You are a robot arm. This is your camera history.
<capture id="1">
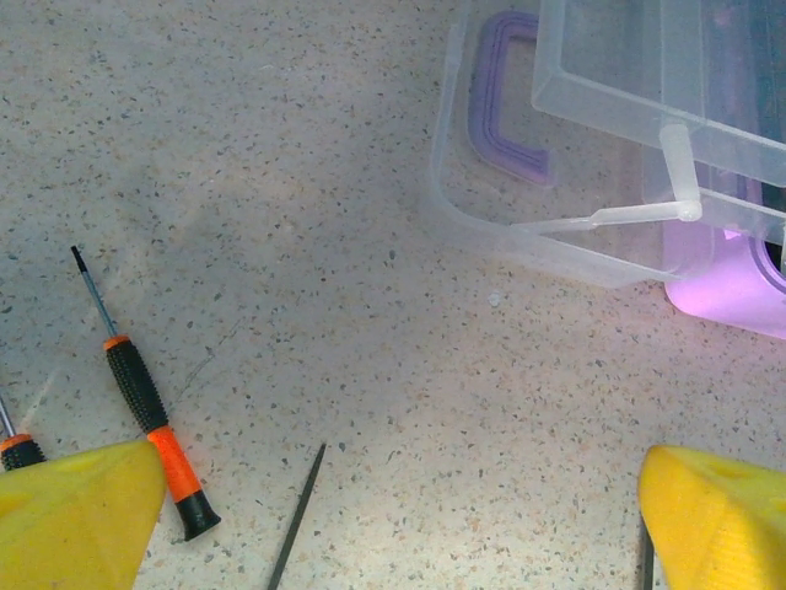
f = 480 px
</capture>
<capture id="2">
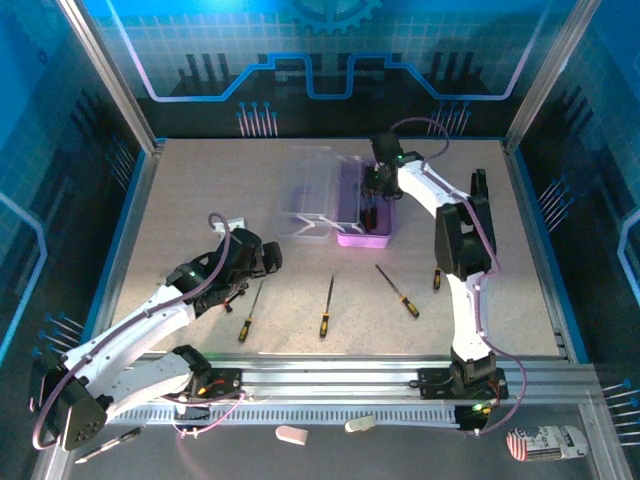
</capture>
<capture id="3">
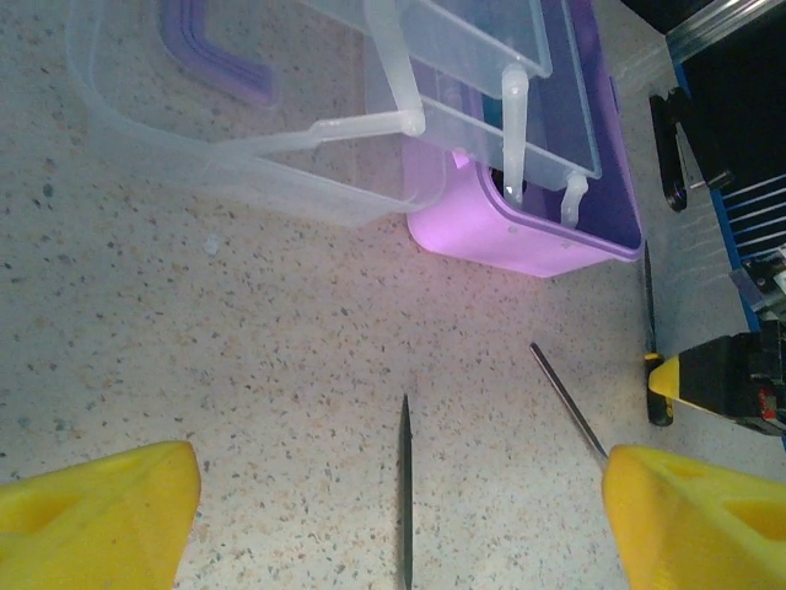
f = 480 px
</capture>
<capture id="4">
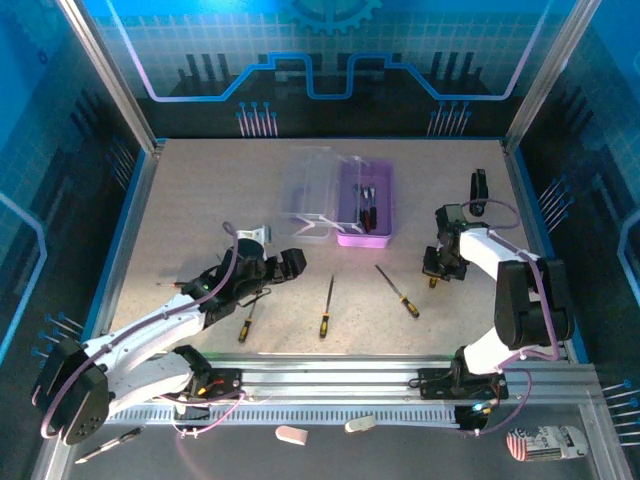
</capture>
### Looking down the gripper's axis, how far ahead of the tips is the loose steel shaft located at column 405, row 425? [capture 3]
12.4 cm

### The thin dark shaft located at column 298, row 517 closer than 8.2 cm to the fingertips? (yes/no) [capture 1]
no

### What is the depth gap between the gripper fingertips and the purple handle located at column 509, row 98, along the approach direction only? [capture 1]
27.7 cm

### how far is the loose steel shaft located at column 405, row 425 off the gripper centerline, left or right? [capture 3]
0.3 cm right

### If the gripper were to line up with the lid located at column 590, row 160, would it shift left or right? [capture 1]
right

